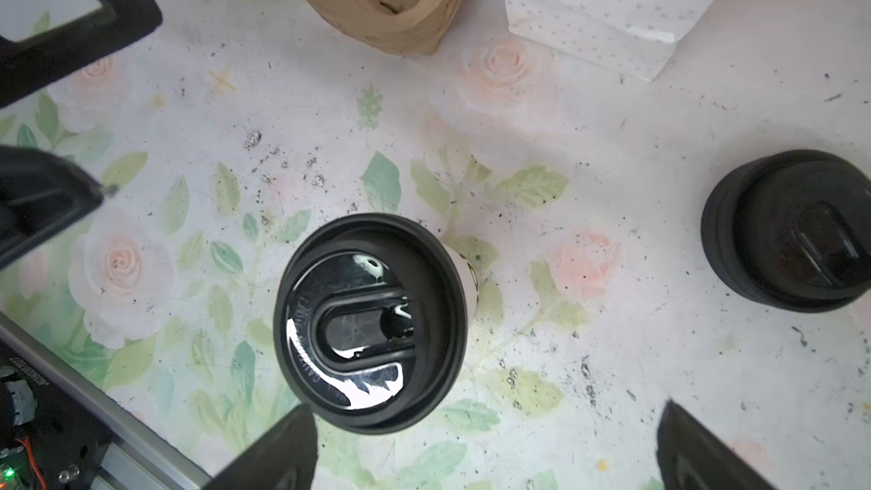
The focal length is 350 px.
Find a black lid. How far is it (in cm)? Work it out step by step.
Position in the image: (369, 312)
Edge pixels: (274, 323), (466, 323)
Span in the image = 466 - 274 = 192 px
Physical span ≈ 8.0 cm
Depth = focal length × physical span / span in the image = 350 × 8.0 / 192 = 14.6 cm
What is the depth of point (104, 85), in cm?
32.1
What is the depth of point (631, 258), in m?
0.242
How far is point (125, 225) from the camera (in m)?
0.309
